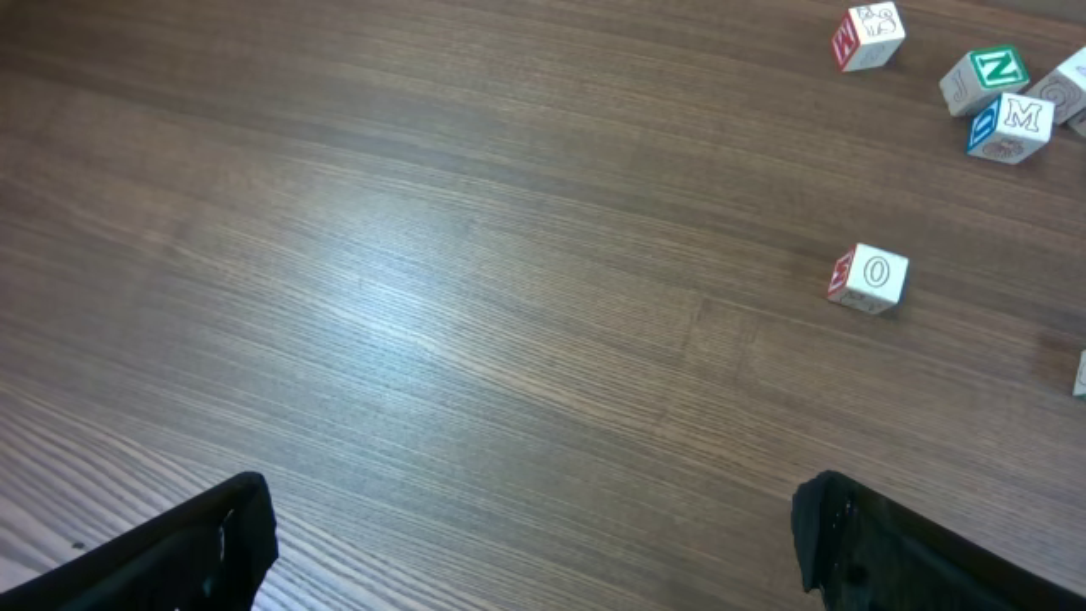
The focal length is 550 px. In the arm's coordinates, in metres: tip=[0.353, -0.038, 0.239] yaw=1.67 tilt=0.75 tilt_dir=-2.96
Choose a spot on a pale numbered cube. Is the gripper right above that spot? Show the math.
Pale numbered cube: pixel (1012, 124)
Going straight down, the gripper lands at: (571, 482)
Offset right in the image ≈ 0.278 m
Offset up in the image ≈ 0.217 m
Image right, in the arm's axes = (cos(yaw), sin(yaw)) = (cos(1.67), sin(1.67)) = (-0.099, 0.995)
Image up, in the arm's axes = (-sin(yaw), cos(yaw)) = (-0.995, -0.099)
Move = offset right · image right + offset up · image up = 0.278 · (-0.099, 0.995) + 0.217 · (-0.995, -0.099) = (-0.243, 0.255) m
Target = tip + move = (0.353, -0.038) + (-0.243, 0.255) = (0.110, 0.217) m
Length of the move = √((-0.243)² + 0.255²) = 0.352 m
Lined up (within 0.02 m)? 0.352 ≥ 0.02, so no
